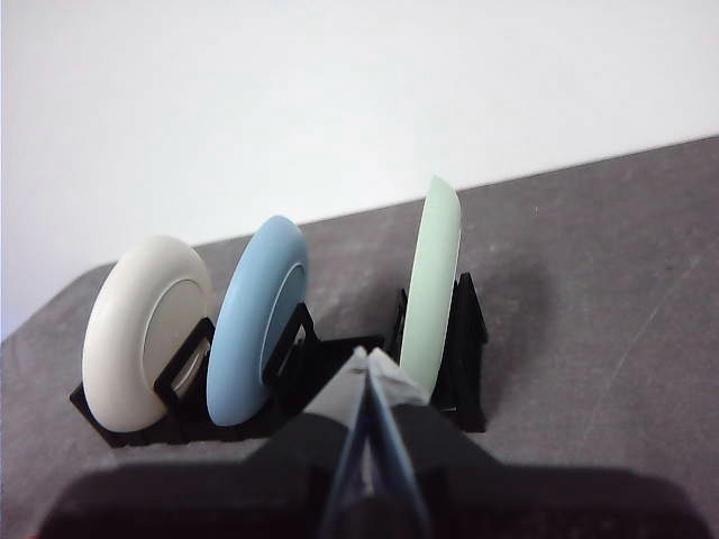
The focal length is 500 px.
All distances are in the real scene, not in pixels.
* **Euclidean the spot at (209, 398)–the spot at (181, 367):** 14.0 centimetres
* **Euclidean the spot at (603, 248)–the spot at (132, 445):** 54.4 centimetres
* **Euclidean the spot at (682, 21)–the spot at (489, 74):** 23.5 centimetres
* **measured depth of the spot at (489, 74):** 70.2 centimetres
